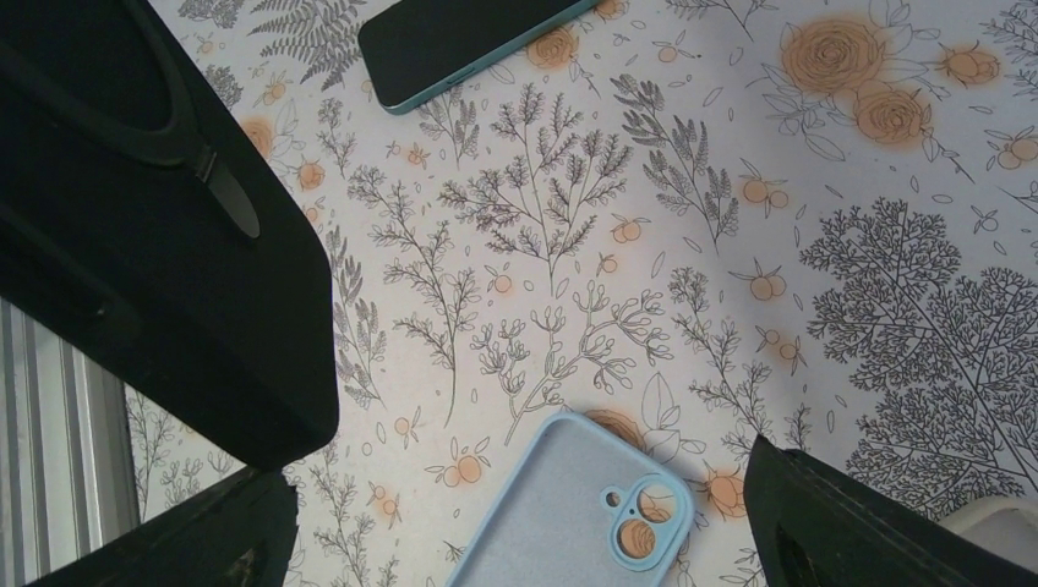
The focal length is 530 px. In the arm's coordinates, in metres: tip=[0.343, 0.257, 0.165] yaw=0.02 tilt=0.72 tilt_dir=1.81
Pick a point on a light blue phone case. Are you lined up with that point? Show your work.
Light blue phone case: pixel (491, 60)
Spot straight below the gripper: (602, 456)
Error right in the picture ≈ -0.053 m
Error up in the picture ≈ 0.217 m
Picture right, in the arm's axes = (cos(yaw), sin(yaw)) = (cos(0.02), sin(0.02)) = (1.000, 0.020)
Picture up, in the arm's axes = (-sin(yaw), cos(yaw)) = (-0.020, 1.000)
Move = error right · picture right + error up · picture up = -0.053 · (1.000, 0.020) + 0.217 · (-0.020, 1.000) = (-0.057, 0.216) m
Target = tip + move = (0.343, 0.257) + (-0.057, 0.216) = (0.286, 0.473) m
Distance to move = √((-0.057)² + 0.216²) = 0.223 m
Lined up (within 0.02 m)? 0.223 ≥ 0.02, so no
